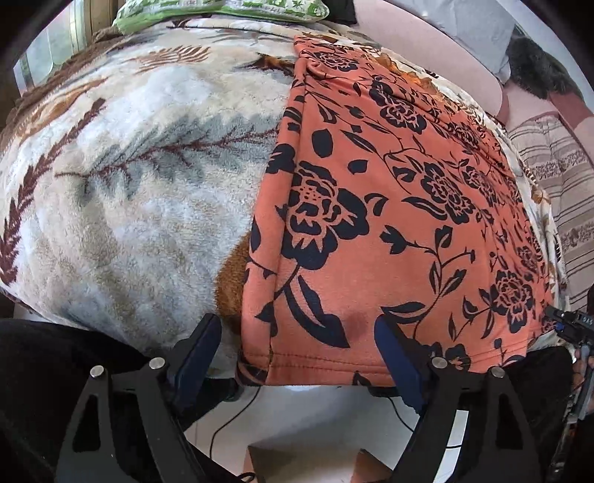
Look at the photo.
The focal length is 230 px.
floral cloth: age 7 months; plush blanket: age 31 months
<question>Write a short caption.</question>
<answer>Floral cloth laid out on a bed</answer>
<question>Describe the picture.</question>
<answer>A gripper's jaws are in front of a bed where a floral cloth lies on a plush, leaf-patterned blanket.</answer>
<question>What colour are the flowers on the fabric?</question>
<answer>The flowers are black.</answer>
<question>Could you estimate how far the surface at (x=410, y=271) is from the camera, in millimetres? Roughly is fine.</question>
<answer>Somewhere near 136 millimetres.</answer>
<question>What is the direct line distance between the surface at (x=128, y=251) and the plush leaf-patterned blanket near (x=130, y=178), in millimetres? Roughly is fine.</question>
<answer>That's roughly 48 millimetres.</answer>
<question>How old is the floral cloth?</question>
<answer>7 months</answer>
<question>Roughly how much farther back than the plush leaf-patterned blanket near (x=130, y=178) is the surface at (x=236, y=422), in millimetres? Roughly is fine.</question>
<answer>About 312 millimetres.</answer>
